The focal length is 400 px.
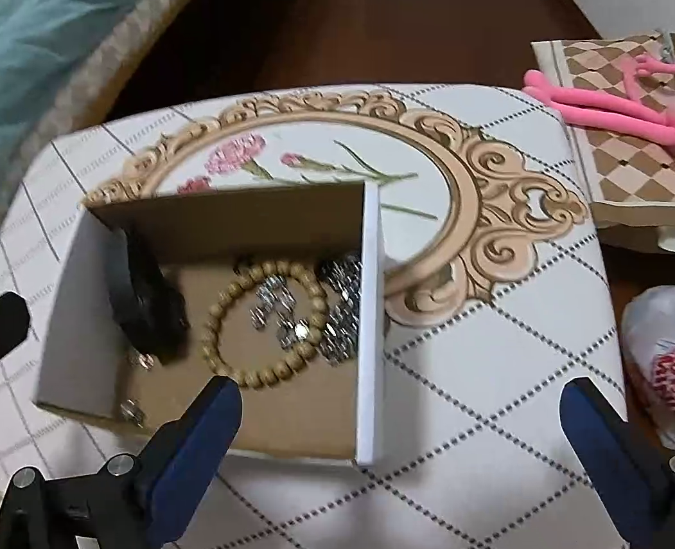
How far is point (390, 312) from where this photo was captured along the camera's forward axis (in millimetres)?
222

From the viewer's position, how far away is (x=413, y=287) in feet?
0.741

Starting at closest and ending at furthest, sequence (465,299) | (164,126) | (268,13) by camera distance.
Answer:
1. (465,299)
2. (164,126)
3. (268,13)

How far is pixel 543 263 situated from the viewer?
0.217m

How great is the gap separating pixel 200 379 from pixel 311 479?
0.284 feet

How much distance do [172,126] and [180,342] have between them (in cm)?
20.8

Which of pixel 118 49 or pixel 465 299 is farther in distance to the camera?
pixel 118 49

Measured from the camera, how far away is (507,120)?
0.269 metres

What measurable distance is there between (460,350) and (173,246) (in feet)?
0.605

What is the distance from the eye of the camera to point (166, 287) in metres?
0.238

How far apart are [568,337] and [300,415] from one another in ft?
0.513

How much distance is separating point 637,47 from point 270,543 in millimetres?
956

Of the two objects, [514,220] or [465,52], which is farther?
[465,52]

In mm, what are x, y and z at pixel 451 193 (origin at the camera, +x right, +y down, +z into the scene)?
(74, -54, 249)

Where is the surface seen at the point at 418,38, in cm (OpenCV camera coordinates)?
(22.0, -71.1, 102.7)

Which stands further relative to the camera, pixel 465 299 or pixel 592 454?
pixel 465 299

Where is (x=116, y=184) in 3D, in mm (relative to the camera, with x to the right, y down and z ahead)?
(-201, -77, 310)

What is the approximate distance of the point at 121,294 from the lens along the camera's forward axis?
19.9cm

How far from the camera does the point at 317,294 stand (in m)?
0.225

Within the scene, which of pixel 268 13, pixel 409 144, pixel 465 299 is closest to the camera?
pixel 465 299

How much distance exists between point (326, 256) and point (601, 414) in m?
0.177

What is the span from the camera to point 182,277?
9.93 inches

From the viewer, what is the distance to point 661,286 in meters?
0.532
